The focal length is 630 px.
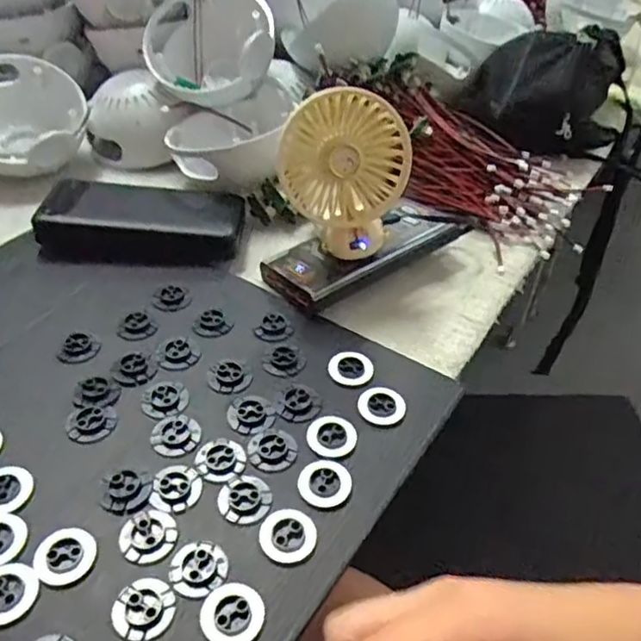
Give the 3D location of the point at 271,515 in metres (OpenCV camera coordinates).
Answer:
(-0.025, 0.101, 0.328)

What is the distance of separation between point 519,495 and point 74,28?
0.782m

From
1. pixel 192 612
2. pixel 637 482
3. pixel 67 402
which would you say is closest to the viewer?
pixel 192 612

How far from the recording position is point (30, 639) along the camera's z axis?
0.280 m

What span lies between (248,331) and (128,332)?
3.13 inches

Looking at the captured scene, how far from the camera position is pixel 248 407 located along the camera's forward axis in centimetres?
38.0

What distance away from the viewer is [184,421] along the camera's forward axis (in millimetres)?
371

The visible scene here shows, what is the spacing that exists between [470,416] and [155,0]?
70.4cm

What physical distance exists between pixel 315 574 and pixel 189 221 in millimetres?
276

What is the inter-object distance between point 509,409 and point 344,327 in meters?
0.656

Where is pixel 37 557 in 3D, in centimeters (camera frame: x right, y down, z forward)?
(-13.7, 11.5, 30.5)

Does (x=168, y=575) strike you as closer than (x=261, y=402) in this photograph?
Yes

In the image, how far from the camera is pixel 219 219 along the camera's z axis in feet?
1.603

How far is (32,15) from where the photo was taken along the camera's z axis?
22.93 inches

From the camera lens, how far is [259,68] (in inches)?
21.77

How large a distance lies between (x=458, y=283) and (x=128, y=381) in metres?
0.260

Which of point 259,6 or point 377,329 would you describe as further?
point 259,6

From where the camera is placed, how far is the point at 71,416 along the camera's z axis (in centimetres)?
36.8

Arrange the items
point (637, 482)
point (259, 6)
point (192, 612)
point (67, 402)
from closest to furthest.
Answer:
1. point (192, 612)
2. point (67, 402)
3. point (259, 6)
4. point (637, 482)

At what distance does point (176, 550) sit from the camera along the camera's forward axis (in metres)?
0.313

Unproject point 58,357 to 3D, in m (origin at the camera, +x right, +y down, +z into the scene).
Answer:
(-0.167, 0.024, 0.402)

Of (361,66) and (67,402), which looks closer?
(67,402)

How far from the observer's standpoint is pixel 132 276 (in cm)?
46.8
